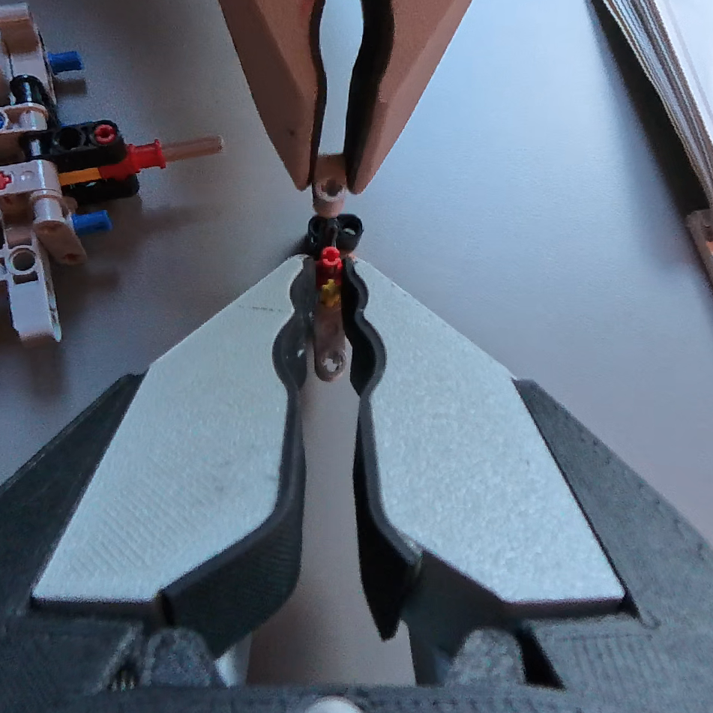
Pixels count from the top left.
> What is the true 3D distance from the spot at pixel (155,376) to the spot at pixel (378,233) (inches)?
3.8 inches
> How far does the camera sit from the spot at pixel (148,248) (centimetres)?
15.9 centimetres
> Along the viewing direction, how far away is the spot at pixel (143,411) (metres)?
0.088 metres
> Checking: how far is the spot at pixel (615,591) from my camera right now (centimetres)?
6.9 centimetres
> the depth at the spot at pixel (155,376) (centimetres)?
9.4 centimetres
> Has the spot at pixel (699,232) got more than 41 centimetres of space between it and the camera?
no
